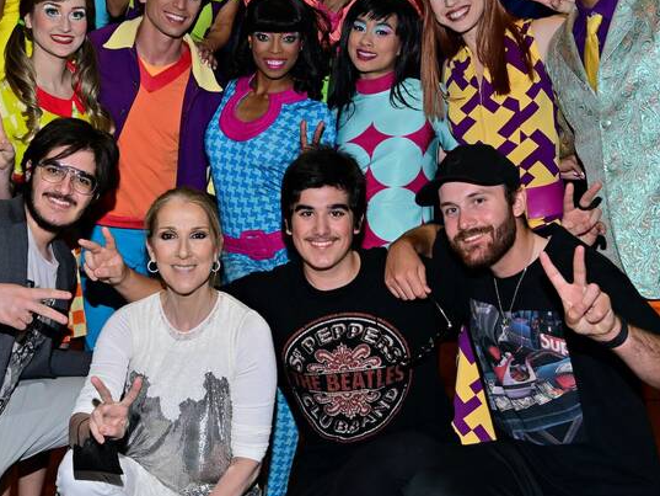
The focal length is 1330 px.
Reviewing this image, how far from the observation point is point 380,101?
144 inches

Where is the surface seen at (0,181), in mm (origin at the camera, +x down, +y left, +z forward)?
(-178, 885, 3516)

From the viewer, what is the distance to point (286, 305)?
129 inches

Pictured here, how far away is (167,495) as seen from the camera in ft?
10.2

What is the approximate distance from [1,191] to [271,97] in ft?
2.57

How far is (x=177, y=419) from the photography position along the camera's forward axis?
314 cm

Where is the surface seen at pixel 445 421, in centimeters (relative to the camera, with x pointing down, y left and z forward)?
(44, -29, 337)

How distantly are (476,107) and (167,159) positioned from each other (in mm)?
936

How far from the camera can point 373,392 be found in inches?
128

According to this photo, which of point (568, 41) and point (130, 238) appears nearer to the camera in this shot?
point (568, 41)

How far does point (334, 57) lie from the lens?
148 inches

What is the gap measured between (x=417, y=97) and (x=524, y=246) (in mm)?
763

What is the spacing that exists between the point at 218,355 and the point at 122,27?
129cm

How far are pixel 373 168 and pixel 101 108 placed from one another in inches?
32.8

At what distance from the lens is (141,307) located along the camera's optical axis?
3202 mm

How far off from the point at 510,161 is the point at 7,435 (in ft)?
4.58

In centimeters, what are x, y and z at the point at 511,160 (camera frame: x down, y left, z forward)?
(-23, -48, 351)

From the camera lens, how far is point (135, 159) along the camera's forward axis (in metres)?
3.84

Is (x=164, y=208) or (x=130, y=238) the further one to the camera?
(x=130, y=238)

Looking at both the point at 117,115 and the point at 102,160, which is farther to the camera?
the point at 117,115

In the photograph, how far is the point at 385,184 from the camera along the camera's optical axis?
3613mm
